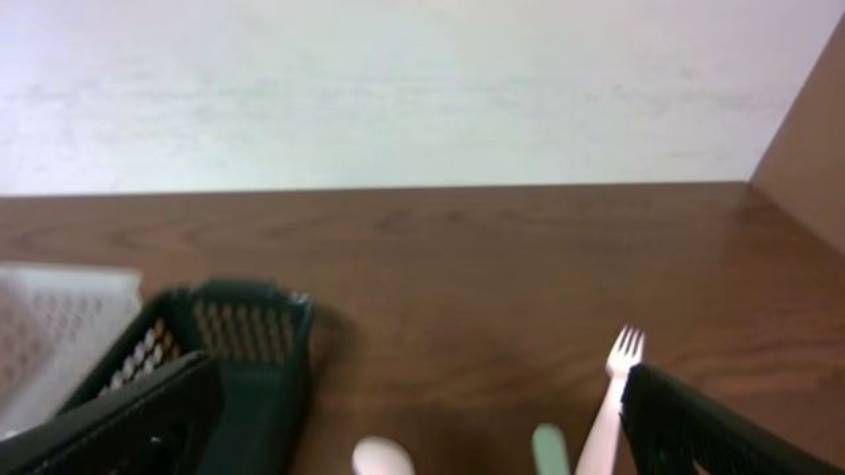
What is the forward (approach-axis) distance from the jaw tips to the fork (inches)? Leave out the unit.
9.7
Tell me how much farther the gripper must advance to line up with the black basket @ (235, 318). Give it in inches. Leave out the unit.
8.0
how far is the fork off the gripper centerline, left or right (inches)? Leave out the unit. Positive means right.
+7.5
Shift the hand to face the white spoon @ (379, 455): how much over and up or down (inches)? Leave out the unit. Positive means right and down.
[-1.2, +8.1]
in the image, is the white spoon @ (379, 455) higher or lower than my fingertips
Lower
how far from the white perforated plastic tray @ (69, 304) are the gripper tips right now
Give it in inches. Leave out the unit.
14.9
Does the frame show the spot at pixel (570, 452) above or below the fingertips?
Below
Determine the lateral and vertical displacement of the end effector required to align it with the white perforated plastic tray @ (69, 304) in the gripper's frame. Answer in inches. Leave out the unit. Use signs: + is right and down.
[-11.2, +4.8]
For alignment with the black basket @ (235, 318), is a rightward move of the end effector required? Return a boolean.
False
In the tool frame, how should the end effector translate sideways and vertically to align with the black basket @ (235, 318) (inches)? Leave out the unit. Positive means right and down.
[-5.7, +5.0]
